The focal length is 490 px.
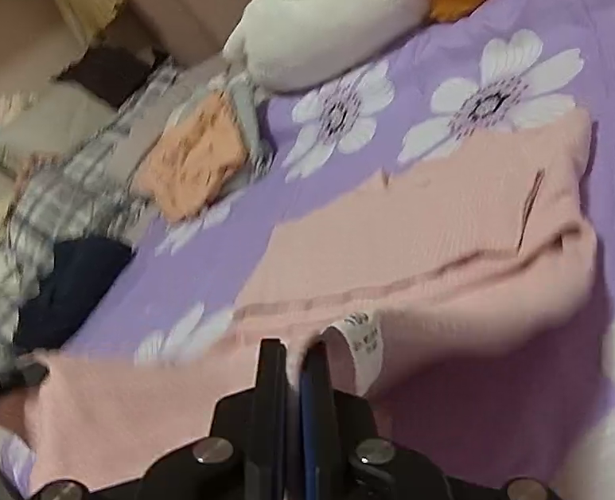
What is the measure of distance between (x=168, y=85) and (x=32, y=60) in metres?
0.659

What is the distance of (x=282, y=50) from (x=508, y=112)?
0.426 m

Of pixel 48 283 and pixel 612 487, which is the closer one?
pixel 612 487

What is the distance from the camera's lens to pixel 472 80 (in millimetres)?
590

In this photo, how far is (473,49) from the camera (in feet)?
1.938

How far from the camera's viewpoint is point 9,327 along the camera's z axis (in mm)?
996

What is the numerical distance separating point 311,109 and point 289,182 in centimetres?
16.5

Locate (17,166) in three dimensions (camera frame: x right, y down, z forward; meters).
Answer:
(-0.968, -0.271, 1.414)

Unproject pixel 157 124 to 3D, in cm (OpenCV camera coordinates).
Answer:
(-41.8, -34.9, 129.4)

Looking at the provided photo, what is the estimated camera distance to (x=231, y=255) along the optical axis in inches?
27.20

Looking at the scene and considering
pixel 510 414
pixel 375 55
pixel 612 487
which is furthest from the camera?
pixel 375 55

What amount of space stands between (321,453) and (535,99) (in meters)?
0.495

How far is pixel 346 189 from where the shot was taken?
60.9 centimetres

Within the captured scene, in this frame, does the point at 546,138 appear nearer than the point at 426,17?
Yes

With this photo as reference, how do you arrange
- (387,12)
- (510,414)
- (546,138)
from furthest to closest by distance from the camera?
(387,12) → (546,138) → (510,414)

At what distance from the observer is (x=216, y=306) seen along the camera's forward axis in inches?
23.88

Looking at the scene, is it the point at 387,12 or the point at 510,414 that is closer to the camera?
the point at 510,414

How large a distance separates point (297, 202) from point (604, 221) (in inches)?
17.43

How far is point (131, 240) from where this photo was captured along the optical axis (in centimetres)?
115.6

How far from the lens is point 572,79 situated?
1.455 ft

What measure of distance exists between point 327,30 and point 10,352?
0.976 meters

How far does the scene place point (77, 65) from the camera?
1.676 m

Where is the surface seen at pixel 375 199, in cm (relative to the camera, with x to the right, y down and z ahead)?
(6.8, -5.0, 47.9)
